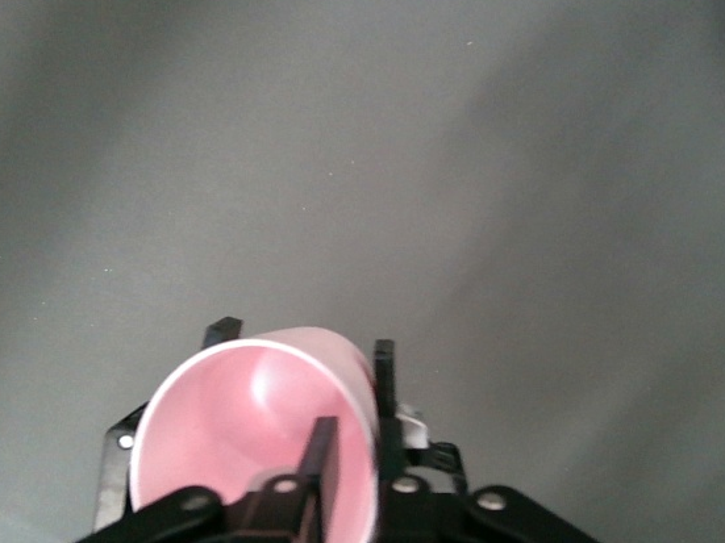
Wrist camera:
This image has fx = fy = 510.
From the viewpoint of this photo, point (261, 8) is 42.5 centimeters away.
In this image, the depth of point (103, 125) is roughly 46.6 centimeters.
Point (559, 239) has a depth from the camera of 49.1 centimeters.
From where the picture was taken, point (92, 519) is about 65.4 centimeters away.
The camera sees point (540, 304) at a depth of 51.8 centimeters.
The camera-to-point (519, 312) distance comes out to 52.2 centimeters.
